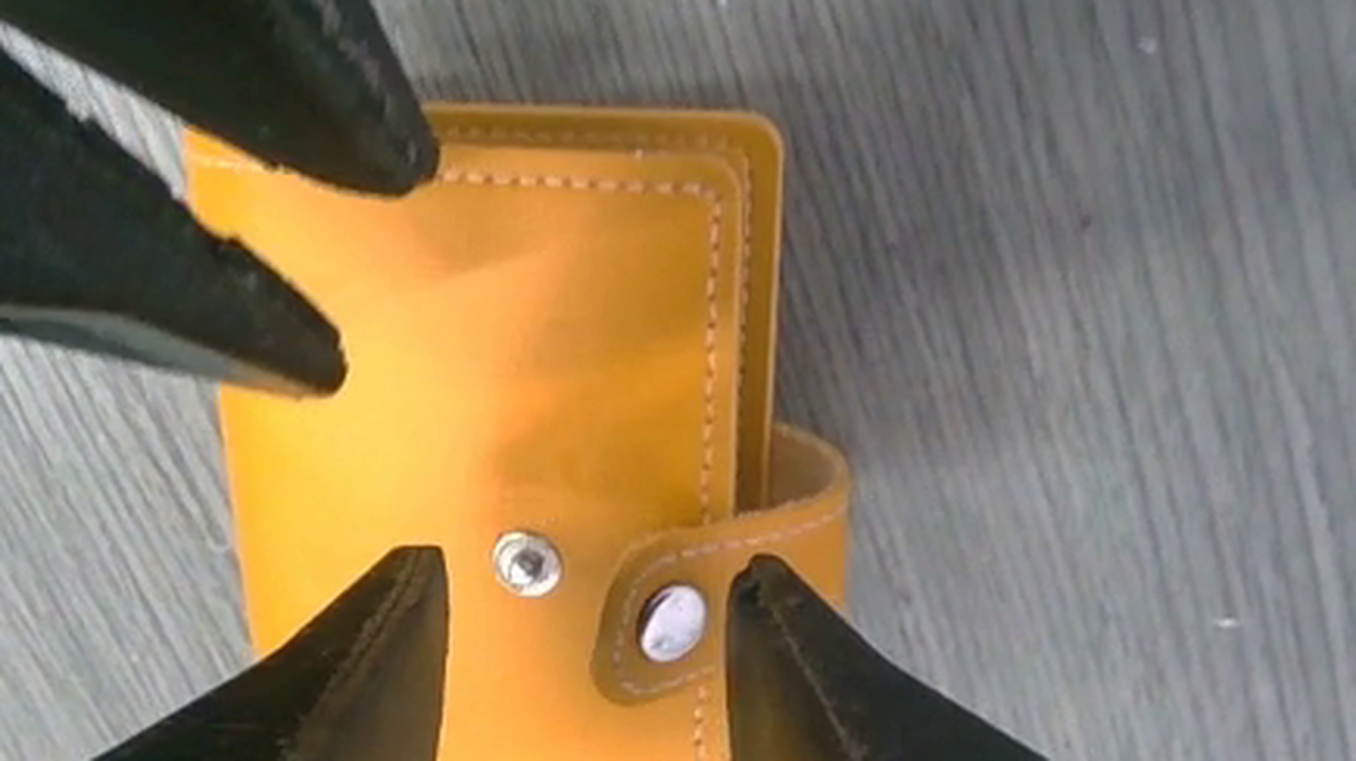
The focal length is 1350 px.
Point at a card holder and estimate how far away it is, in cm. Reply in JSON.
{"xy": [550, 438], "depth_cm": 16.0}
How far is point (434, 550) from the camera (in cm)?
15.6
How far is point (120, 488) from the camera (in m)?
0.210
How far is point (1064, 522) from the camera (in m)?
0.183
